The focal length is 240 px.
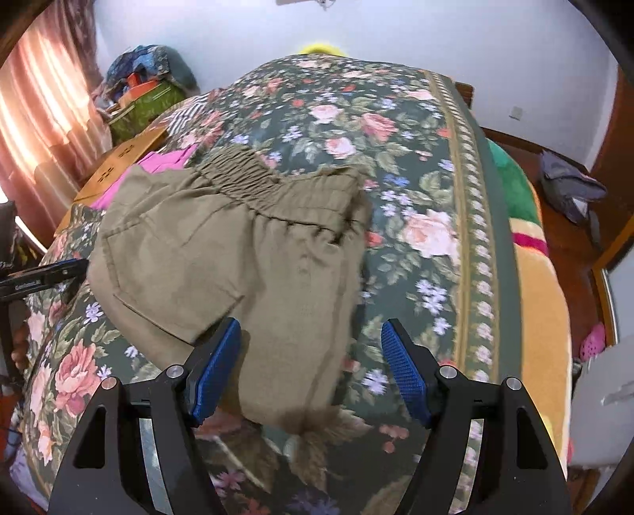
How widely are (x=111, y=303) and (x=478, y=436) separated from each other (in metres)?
0.25

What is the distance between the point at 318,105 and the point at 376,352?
309 millimetres

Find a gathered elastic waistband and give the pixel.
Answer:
(254,186)

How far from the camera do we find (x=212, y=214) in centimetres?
14.9

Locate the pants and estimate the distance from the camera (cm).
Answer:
[222, 253], 13.4 cm

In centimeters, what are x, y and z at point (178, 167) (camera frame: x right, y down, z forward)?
(-20.8, -15.1, 32.8)

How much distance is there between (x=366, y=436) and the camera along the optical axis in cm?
10.7

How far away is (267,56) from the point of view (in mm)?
1077

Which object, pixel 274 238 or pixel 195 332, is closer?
pixel 195 332

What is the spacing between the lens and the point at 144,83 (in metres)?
0.99

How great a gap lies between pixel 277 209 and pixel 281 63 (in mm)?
634

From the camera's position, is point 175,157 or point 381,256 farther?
point 175,157

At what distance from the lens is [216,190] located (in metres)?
0.17

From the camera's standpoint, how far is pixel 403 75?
36.0 centimetres

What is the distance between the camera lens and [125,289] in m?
0.12

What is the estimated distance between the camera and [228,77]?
1.23 m

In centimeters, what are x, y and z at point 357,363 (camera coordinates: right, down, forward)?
(2.9, 6.0, 13.7)

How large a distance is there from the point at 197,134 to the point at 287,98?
0.28 meters

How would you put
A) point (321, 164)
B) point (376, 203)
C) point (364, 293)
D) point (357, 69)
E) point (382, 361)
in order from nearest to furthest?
1. point (382, 361)
2. point (364, 293)
3. point (376, 203)
4. point (321, 164)
5. point (357, 69)

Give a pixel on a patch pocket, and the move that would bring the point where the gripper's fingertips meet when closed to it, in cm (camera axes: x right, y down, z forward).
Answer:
(167,273), offset (-8.5, -3.0, -0.2)
